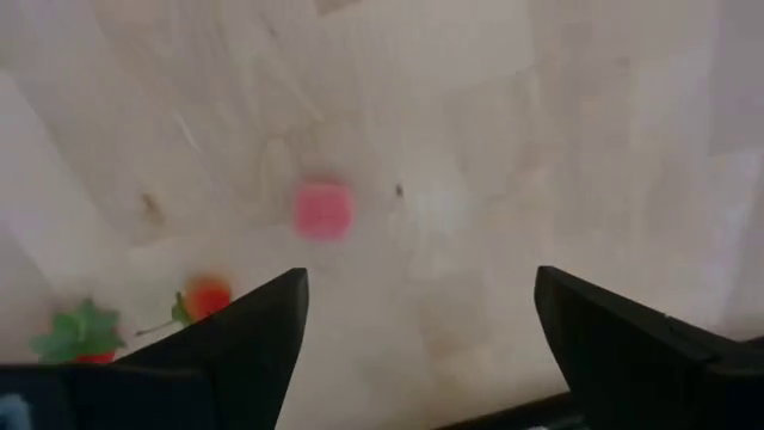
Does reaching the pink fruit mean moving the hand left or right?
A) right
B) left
B)
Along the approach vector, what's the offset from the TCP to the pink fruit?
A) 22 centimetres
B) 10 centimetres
B)
